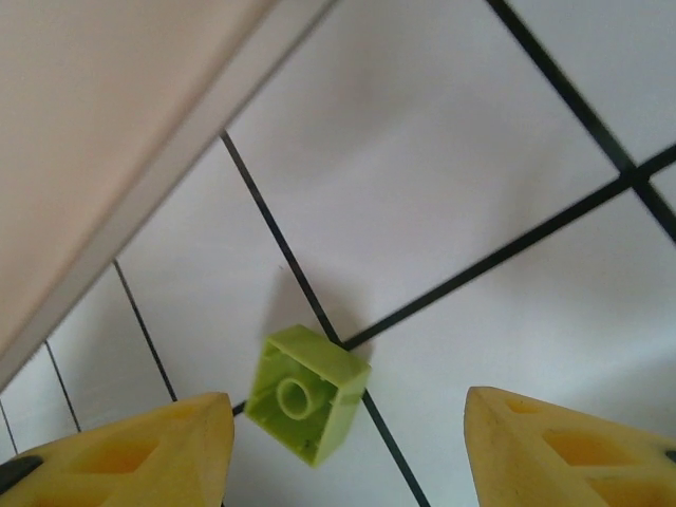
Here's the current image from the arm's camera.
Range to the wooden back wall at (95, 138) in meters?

The wooden back wall at (95, 138) sits about 0.183 m away.

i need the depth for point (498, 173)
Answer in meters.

It's 0.115 m away.

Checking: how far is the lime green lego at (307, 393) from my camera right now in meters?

Roughly 0.130 m.

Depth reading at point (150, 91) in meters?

It's 0.174 m away.

